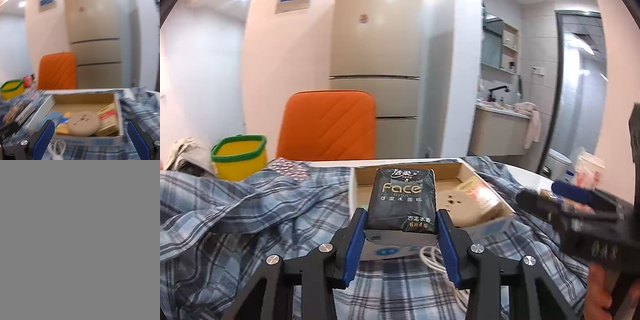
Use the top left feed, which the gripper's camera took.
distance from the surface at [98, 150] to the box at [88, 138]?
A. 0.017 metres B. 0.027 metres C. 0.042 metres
C
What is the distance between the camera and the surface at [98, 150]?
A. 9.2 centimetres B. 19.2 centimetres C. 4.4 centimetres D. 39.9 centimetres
B
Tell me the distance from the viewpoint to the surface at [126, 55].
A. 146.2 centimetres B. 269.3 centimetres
A
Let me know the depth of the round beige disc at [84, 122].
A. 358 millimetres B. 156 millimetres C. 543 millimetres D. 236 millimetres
D
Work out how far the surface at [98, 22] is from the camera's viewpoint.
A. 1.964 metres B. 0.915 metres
B
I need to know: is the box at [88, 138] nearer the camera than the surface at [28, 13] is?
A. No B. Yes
B
